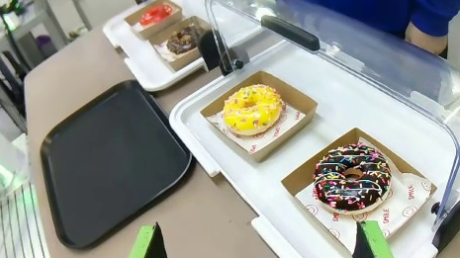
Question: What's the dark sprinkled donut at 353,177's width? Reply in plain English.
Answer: About 92 millimetres, judging by the image.

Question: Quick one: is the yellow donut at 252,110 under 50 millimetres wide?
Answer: No

